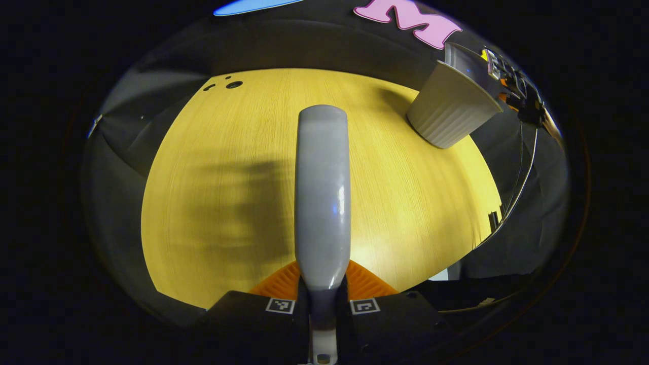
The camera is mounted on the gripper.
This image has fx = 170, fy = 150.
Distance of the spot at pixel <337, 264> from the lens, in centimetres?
Looks like 9.7 centimetres.
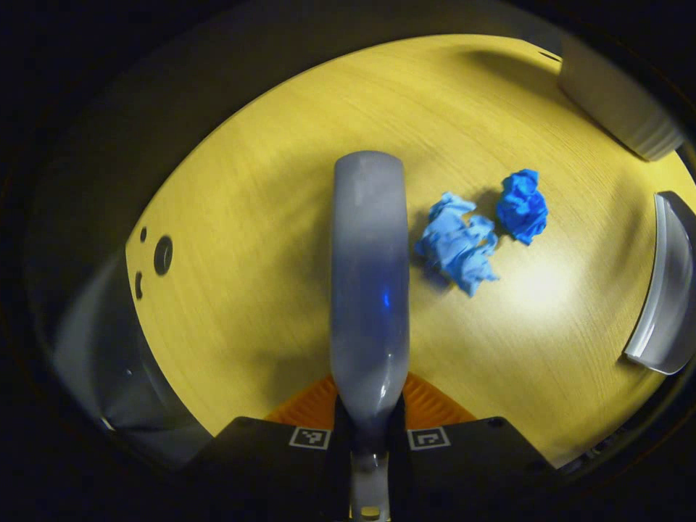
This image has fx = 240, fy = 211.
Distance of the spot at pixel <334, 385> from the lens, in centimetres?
Looks like 10.9 centimetres.
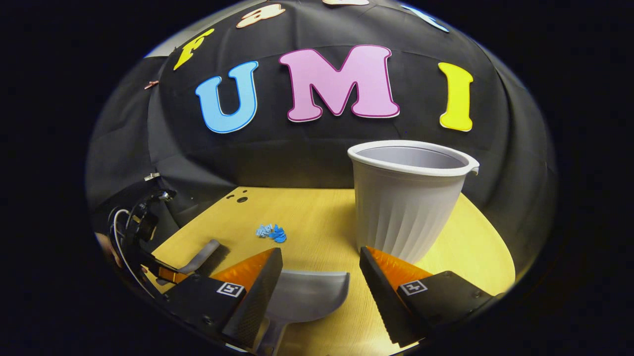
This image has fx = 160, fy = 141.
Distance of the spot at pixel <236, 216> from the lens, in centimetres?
Looks like 50.8 centimetres.
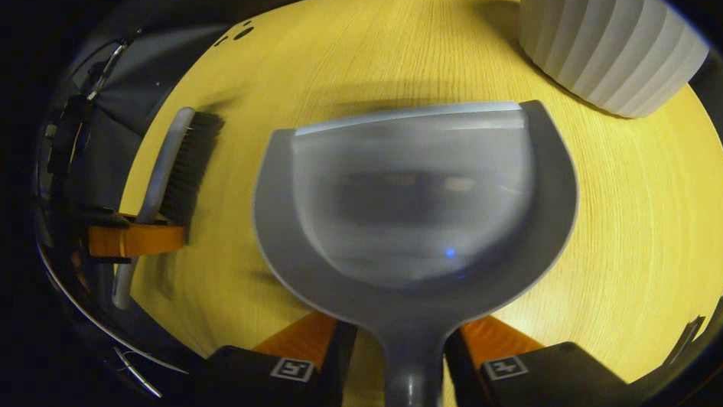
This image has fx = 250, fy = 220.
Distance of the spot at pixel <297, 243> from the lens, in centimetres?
Looks like 16.6 centimetres.
